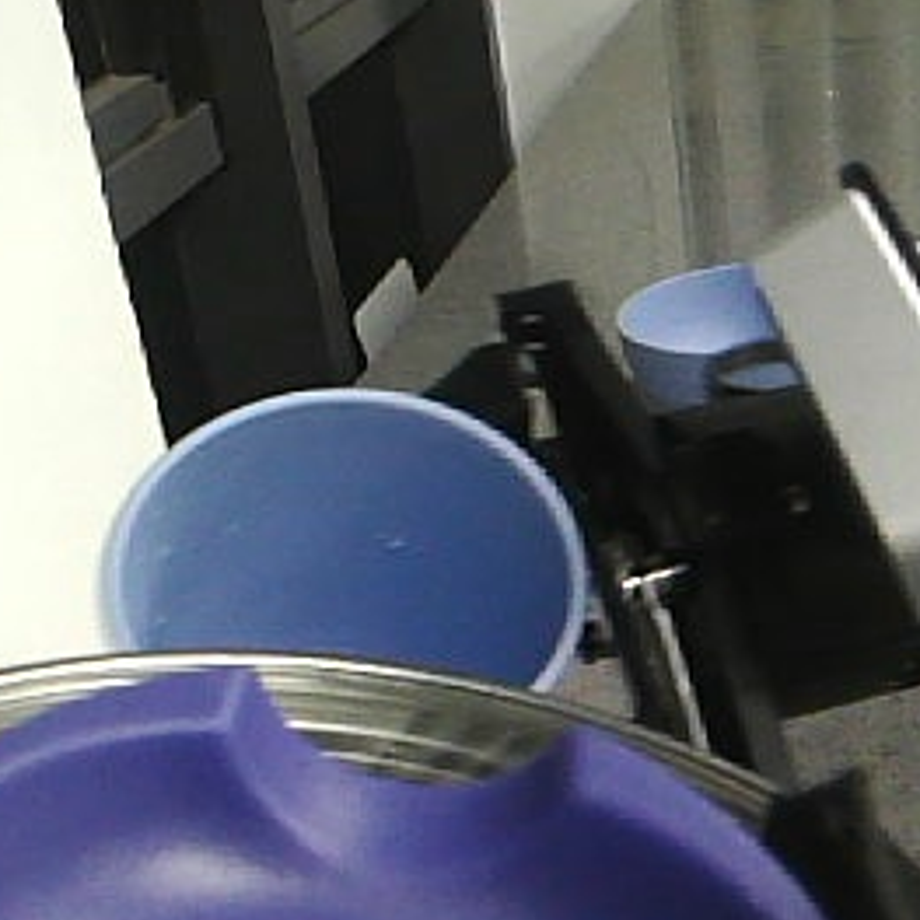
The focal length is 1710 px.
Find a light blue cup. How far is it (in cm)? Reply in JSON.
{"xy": [327, 519], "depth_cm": 35.6}
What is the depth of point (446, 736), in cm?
19.4
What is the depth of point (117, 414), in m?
0.857
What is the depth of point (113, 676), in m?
0.213
